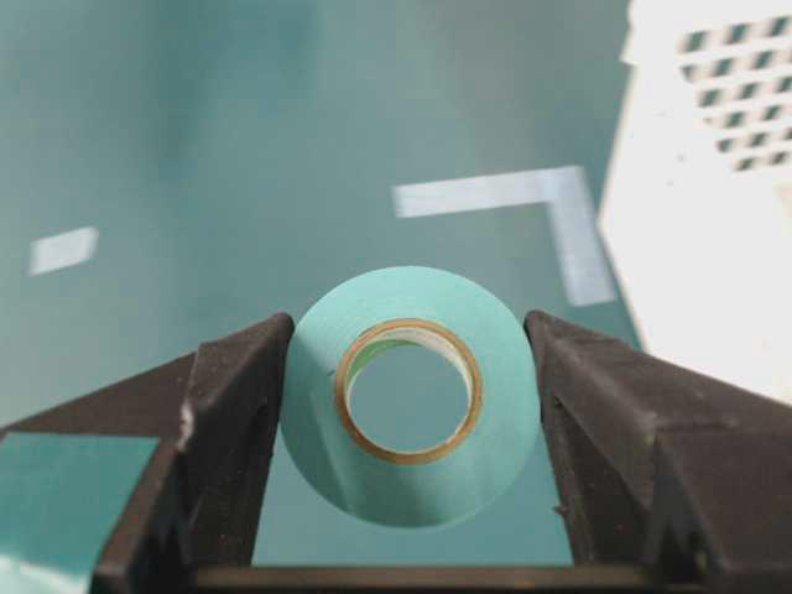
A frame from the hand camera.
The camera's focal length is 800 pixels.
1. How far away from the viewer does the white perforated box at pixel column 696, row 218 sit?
Estimated at 24.6 cm.
